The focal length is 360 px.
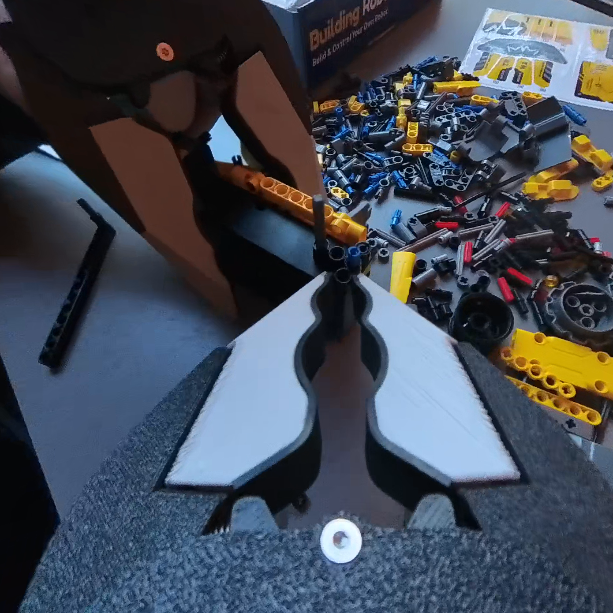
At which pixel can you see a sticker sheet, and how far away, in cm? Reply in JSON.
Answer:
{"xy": [585, 64], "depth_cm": 29.4}

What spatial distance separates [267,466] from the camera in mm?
66

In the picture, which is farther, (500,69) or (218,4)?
(500,69)

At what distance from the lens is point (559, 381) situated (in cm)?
16.9

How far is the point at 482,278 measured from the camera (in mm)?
204

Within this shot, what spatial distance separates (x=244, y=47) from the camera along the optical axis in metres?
0.155

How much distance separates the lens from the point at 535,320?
0.194 m

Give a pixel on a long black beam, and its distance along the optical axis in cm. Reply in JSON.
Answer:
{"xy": [76, 289], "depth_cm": 24.4}

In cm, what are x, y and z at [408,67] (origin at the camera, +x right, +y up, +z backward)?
(9.3, 21.1, -31.1)

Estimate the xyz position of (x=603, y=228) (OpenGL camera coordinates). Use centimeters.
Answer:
(19.8, 5.1, -21.6)

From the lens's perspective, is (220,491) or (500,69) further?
(500,69)

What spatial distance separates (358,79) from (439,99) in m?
0.075

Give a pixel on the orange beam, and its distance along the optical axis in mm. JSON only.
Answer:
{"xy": [287, 197], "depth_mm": 166}

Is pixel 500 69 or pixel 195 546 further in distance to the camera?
pixel 500 69

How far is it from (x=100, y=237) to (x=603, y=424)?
1.056 ft

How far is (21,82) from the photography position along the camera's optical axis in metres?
0.132

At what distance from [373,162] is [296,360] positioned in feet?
0.722

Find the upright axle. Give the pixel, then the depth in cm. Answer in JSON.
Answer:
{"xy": [319, 220], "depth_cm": 14.3}

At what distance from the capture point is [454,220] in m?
0.231

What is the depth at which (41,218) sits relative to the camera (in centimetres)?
28.9

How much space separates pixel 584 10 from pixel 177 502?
52.0cm
